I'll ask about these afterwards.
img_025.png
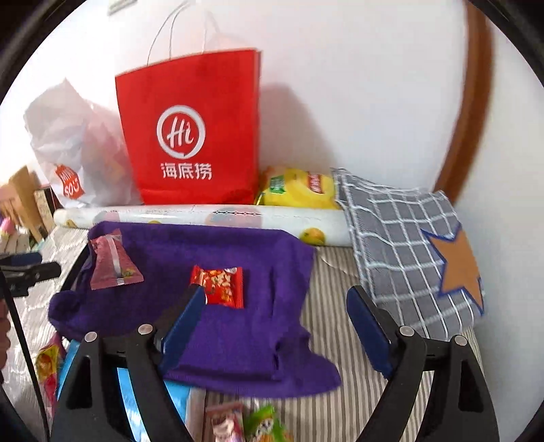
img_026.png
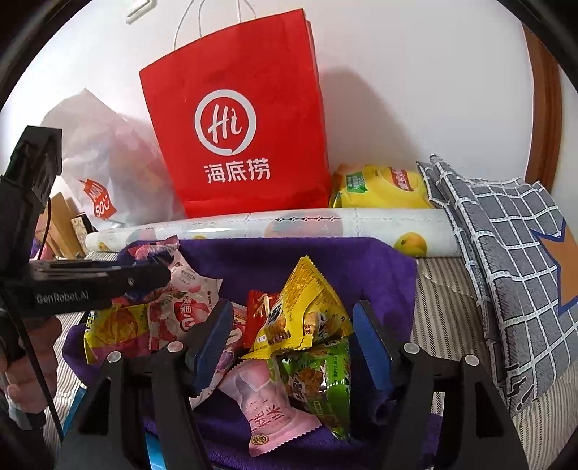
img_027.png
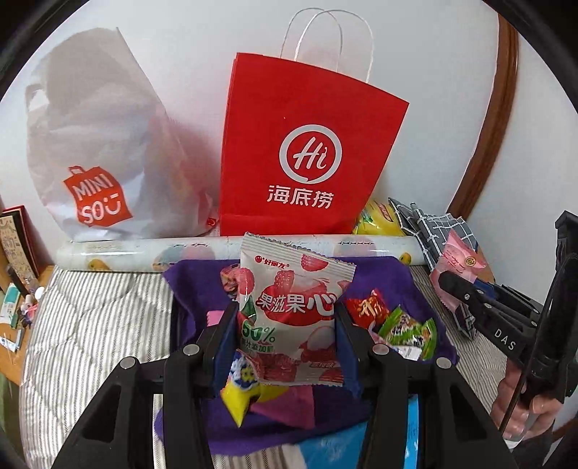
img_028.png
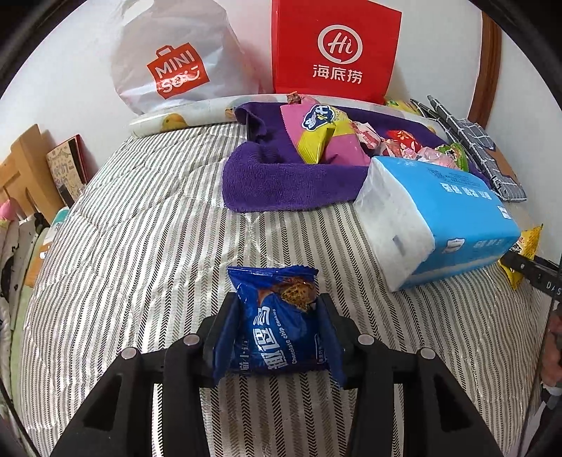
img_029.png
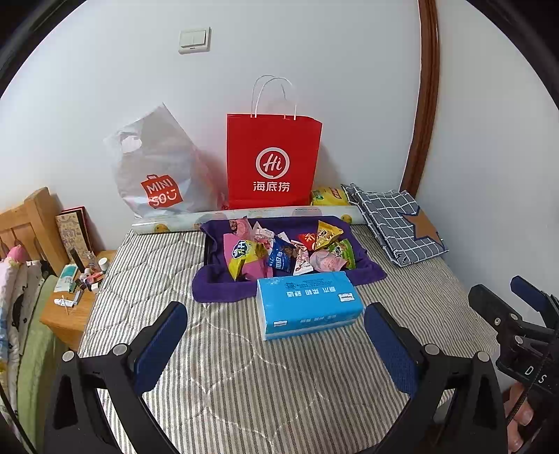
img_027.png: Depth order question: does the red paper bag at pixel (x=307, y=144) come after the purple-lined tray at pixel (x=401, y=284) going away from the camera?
No
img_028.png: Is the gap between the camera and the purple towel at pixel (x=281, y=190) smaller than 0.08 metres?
No
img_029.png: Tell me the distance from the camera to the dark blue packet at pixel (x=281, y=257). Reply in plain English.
It's about 0.411 metres away.
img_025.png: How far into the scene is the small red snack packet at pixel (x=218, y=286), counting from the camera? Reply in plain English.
About 0.231 metres from the camera.
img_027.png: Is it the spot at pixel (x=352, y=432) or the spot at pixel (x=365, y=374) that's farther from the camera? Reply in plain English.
The spot at pixel (x=352, y=432) lies farther out.
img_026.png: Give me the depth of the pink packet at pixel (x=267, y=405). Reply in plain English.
0.109 metres.
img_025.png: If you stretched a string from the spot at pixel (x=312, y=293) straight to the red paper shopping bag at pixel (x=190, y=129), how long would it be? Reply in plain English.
It comes to 0.283 metres.
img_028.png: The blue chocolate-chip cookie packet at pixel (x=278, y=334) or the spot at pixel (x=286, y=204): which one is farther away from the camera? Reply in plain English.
The spot at pixel (x=286, y=204), it's more distant.
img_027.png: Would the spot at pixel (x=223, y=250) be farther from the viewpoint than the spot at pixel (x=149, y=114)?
Yes
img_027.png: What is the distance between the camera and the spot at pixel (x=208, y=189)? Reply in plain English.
0.362 metres or so.
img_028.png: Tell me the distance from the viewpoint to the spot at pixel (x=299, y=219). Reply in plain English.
Approximately 0.171 metres.
